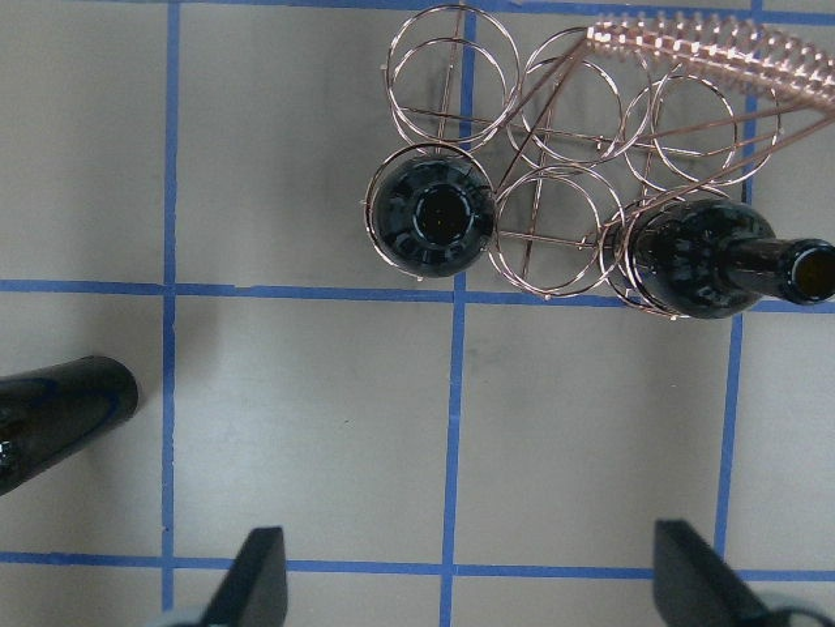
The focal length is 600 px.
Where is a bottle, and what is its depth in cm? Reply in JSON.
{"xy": [706, 257], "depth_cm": 33.4}
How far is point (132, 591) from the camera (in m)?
0.53
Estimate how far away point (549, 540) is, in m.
0.53
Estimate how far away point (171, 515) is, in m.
0.52
